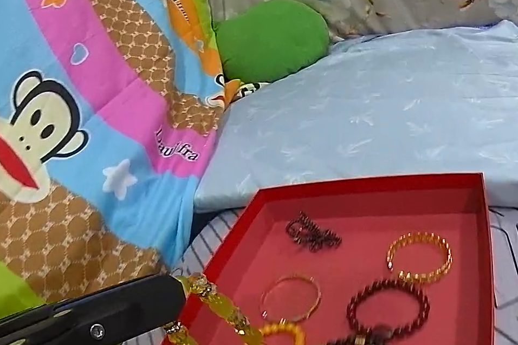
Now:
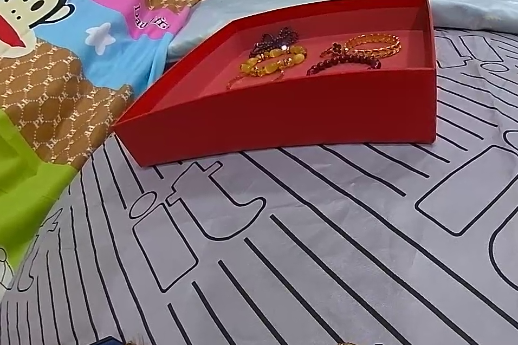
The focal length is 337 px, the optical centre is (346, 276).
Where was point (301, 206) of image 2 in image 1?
out of view
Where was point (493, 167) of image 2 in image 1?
out of view
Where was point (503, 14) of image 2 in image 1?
out of view
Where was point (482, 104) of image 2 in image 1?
out of view
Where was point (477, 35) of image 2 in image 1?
out of view
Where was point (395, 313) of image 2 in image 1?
out of view
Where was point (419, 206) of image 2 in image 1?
out of view
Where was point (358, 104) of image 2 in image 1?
out of view
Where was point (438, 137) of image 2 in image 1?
out of view
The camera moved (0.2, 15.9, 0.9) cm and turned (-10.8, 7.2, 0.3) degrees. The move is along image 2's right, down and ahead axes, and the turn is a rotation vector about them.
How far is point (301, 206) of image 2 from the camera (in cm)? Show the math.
Same point in image 1: out of view, so can't triangulate
Depth ~ 17.8 cm
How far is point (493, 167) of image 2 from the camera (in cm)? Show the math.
Same point in image 1: out of view, so can't triangulate
Depth ~ 17.1 cm
